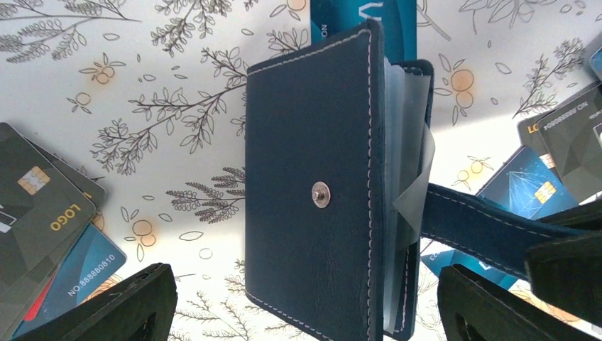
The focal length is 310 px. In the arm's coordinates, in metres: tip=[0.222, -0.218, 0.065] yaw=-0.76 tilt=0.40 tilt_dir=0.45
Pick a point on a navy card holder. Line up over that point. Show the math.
Navy card holder: at (313, 192)
Going straight down, the gripper lands at: (302, 264)
Error right in the picture ≈ 0.004 m
Error up in the picture ≈ 0.026 m
Picture right, in the arm's axes = (cos(yaw), sin(yaw)) = (cos(-0.76), sin(-0.76)) = (0.725, -0.689)
Picture up, in the arm's axes = (-sin(yaw), cos(yaw)) = (0.689, 0.725)
Move = error right × picture right + error up × picture up = 0.004 × (0.725, -0.689) + 0.026 × (0.689, 0.725) = (0.021, 0.016) m
Target = tip + move = (0.222, -0.218) + (0.021, 0.016) = (0.243, -0.202) m
Distance to move = √(0.021² + 0.016²) = 0.026 m
Already lined up (within 0.02 m)? 0.026 ≥ 0.02, so no
